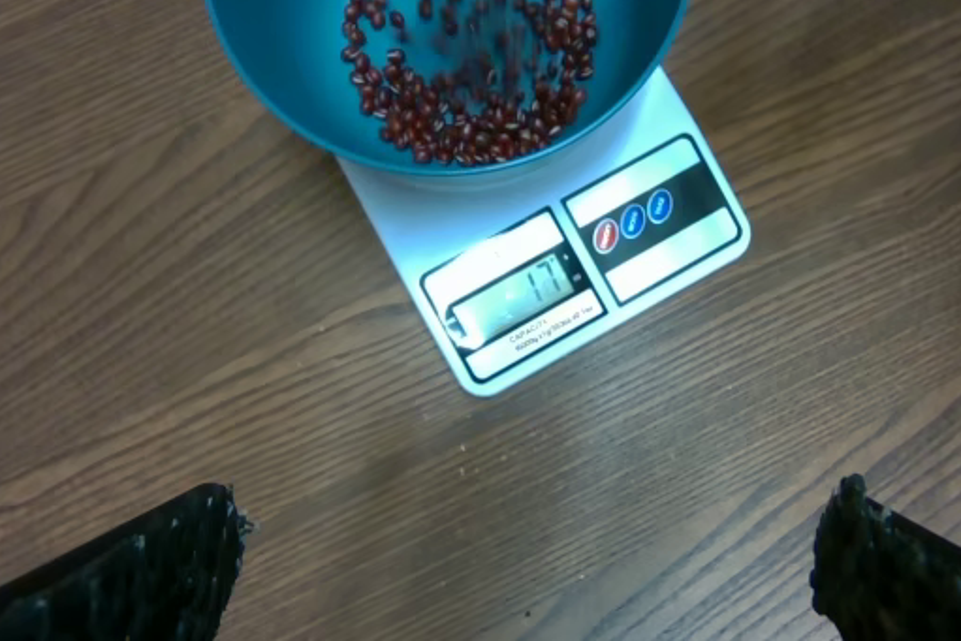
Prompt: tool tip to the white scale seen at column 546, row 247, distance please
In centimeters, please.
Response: 19 centimetres

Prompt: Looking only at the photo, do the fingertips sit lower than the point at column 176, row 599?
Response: no

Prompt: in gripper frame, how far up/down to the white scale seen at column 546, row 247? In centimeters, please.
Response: 3 centimetres down

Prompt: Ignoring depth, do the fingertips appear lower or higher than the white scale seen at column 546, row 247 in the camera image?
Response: lower

